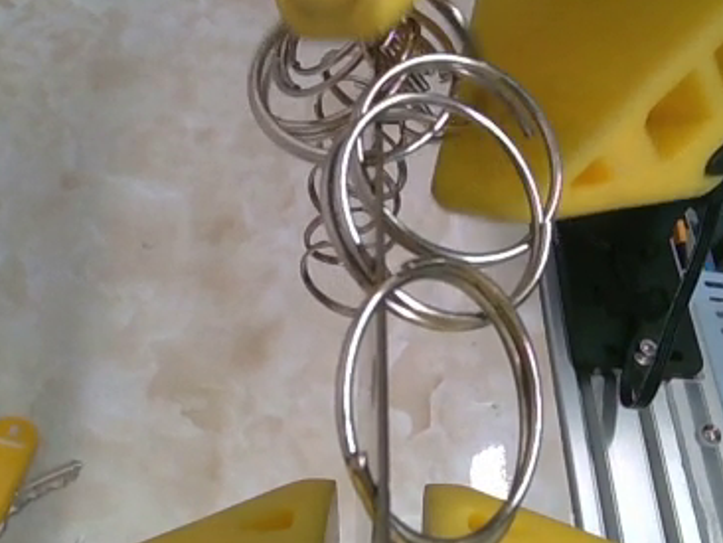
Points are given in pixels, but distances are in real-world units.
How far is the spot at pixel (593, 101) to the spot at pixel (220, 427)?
284 millimetres.
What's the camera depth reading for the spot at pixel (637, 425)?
389 millimetres.
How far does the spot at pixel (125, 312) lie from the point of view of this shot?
374 millimetres.
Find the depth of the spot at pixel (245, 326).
381 millimetres.
